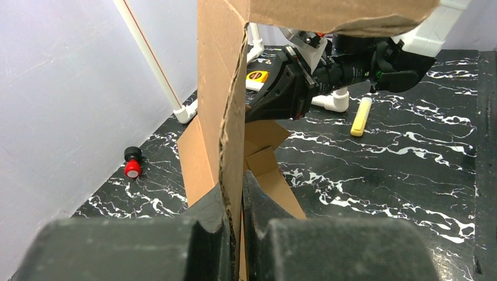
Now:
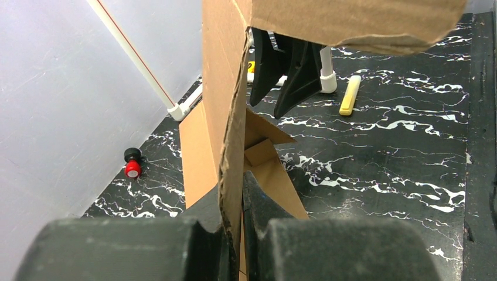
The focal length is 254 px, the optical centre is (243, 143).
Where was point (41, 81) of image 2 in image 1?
[48, 69]
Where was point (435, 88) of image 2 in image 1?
[444, 119]
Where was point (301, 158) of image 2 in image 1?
[311, 174]
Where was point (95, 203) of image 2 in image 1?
[89, 201]
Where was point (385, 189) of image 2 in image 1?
[396, 215]
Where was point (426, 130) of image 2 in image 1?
[436, 159]
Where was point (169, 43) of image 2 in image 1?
[180, 43]
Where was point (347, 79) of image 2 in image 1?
[358, 100]
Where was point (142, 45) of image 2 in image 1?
[154, 42]
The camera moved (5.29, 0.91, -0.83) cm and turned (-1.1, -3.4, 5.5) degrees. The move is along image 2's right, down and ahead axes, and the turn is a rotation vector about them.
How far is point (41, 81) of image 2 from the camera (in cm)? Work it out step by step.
Match in image 1: (48, 69)
Lens distortion: small
With the camera's turn undone = (48, 69) rotated by (1.1, 3.4, -5.5) degrees = (64, 85)
Shift in x = 64 - 41 = 23 px
Pixels from centre = 64 - 243 = -179 px
Depth = (focal length * move right - pixels from centre * move ahead) / shift = (254 * 5.29 - (-179) * (-0.83)) / 23 = (1343.66 - 148.57) / 23 = 1195.09 / 23 = 52.0 cm
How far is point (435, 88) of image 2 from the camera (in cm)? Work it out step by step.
Match in image 1: (444, 119)
Lens distortion: small
With the camera's turn undone = (444, 119) rotated by (1.1, 3.4, -5.5) degrees = (467, 92)
Shift in x = 467 - 435 = 32 px
Pixels from centre = 467 - 243 = 224 px
Depth = (focal length * move right - pixels from centre * move ahead) / shift = (254 * 5.29 - 224 * (-0.83)) / 32 = (1343.66 - (-185.92)) / 32 = 1529.58 / 32 = 47.8 cm
